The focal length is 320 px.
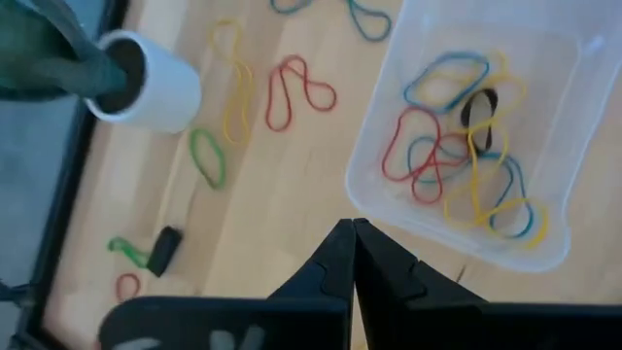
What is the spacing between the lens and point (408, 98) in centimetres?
28.7

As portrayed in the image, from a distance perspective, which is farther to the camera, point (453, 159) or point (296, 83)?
point (296, 83)

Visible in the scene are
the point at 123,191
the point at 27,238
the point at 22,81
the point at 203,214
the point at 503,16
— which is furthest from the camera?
the point at 27,238

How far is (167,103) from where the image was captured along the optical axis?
0.328 metres

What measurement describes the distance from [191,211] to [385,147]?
0.230 meters

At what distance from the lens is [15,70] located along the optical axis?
0.734ft

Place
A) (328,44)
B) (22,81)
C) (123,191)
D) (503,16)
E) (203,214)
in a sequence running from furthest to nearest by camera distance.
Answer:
1. (123,191)
2. (203,214)
3. (328,44)
4. (503,16)
5. (22,81)

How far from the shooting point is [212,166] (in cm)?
35.8

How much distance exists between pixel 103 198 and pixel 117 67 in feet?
0.638

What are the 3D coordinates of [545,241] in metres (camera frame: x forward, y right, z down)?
(0.247, 0.184, 0.050)

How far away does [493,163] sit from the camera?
0.259m

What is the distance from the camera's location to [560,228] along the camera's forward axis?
24.4cm

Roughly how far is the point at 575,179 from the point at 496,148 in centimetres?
6.1

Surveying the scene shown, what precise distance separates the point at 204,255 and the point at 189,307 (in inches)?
13.62

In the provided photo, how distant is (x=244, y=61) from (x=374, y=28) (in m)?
0.145

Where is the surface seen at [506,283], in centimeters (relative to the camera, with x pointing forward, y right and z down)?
(25.4, 15.7, 8.6)

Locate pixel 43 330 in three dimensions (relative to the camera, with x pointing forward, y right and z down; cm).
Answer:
(44.0, -38.2, 21.4)

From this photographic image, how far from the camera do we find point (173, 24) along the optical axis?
390 mm

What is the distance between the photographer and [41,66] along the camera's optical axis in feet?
0.746

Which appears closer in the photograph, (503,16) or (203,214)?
(503,16)

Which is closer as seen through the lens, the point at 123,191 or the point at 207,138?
the point at 207,138

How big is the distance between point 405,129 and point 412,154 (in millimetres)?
23

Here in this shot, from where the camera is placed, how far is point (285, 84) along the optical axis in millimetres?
332
